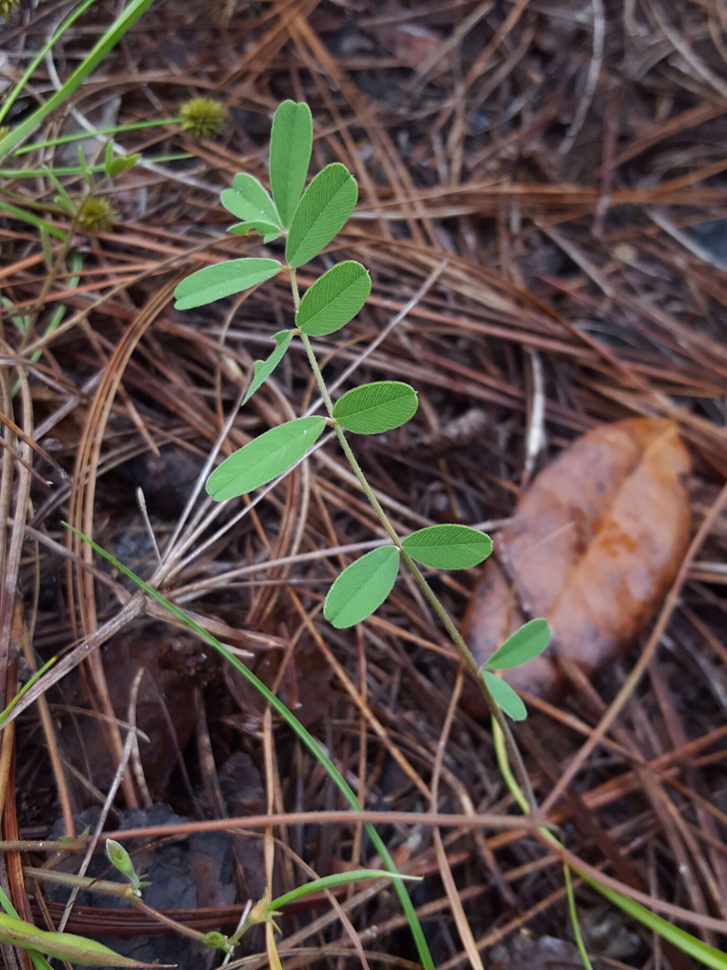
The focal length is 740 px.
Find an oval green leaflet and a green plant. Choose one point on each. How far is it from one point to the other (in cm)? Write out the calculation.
Oval green leaflet: pixel (290, 155), depth ≈ 10.7 cm
Green plant: pixel (355, 407), depth ≈ 9.9 cm
Gap in the image plane ≈ 3.8 cm
Depth gap = 10.7 - 9.9 = 0.8 cm
Total distance = √(gap in the image plane² + depth gap²) = √(3.8² + 0.8²) = 3.9 cm
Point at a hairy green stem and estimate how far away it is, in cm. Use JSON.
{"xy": [415, 570], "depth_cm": 10.2}
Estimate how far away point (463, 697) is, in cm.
15.1
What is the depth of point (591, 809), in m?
0.15
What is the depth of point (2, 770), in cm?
11.5
